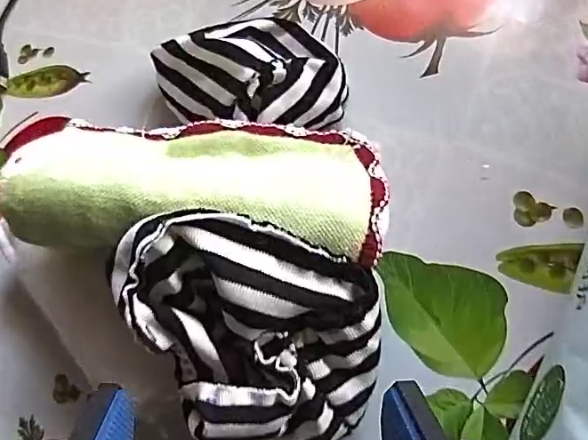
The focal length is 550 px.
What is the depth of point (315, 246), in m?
0.138
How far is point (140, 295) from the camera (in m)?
0.140
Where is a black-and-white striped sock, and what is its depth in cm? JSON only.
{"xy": [271, 324], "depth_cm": 14.0}
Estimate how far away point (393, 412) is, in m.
0.112
